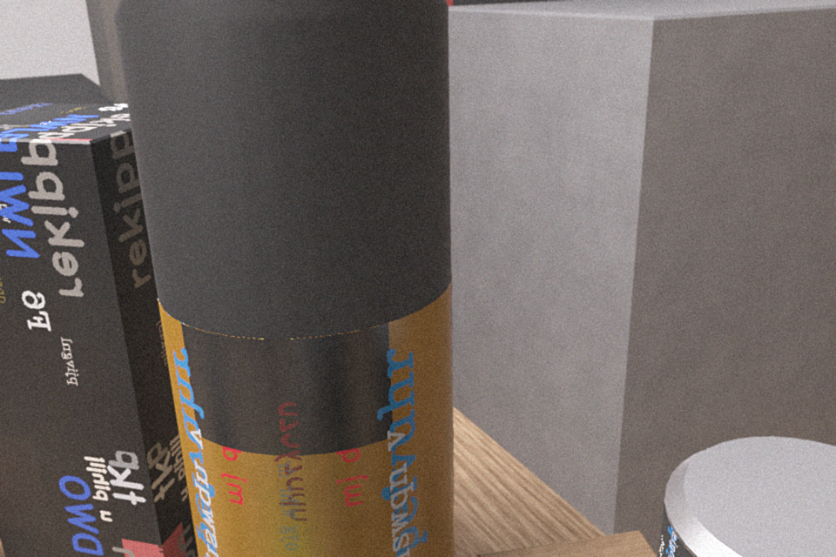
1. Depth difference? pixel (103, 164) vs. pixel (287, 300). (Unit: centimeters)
Close to 4.6 cm.
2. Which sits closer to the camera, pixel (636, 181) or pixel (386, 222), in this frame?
Pixel (386, 222), it seems.
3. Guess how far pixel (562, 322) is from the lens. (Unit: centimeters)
Depth: 108.9 cm.
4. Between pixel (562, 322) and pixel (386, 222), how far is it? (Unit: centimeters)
roughly 91.9 cm
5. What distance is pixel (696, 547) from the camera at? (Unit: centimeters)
17.6 cm, roughly.
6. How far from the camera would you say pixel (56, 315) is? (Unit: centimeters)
Around 26.2 cm.
